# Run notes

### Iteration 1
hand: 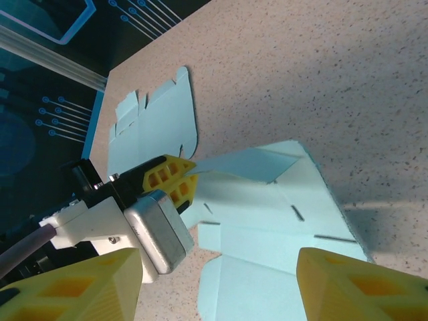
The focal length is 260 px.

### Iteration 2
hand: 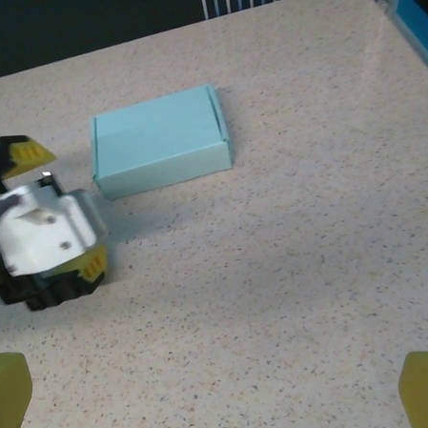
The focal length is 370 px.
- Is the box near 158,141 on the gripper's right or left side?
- That's left.

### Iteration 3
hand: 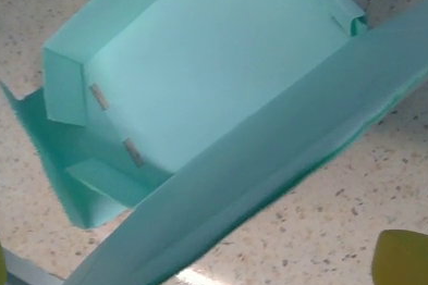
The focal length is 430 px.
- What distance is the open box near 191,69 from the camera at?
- Close to 26.0 cm.

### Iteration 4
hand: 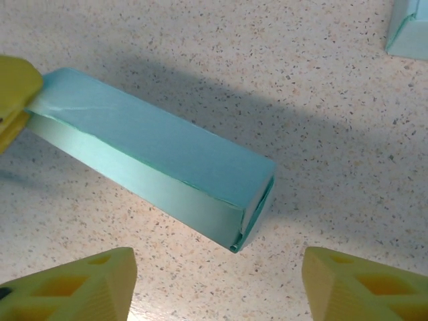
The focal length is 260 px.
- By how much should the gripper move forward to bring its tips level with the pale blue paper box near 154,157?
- 4.8 cm forward.
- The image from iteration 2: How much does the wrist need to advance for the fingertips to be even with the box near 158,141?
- Estimated 34.6 cm.
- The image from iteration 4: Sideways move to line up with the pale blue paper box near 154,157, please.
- Best guess: 3.1 cm to the left.
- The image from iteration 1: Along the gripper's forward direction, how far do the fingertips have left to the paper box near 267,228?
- Estimated 16.4 cm.
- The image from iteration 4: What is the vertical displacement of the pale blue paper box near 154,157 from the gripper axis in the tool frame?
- Shift 1.8 cm up to line up.
